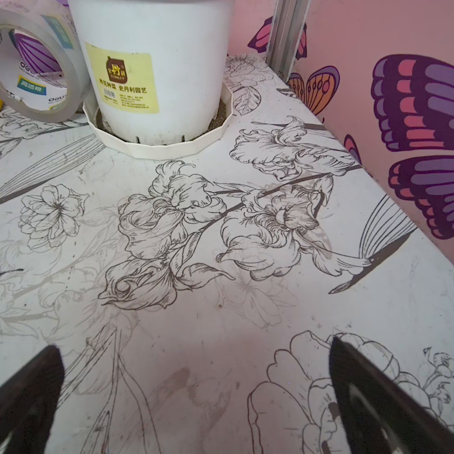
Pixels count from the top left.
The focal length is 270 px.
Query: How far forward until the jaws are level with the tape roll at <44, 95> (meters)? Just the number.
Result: 0.268
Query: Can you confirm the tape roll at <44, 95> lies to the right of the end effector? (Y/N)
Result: N.
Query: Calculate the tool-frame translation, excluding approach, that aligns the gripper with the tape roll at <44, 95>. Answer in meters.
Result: 0.176 to the left; 0.053 up
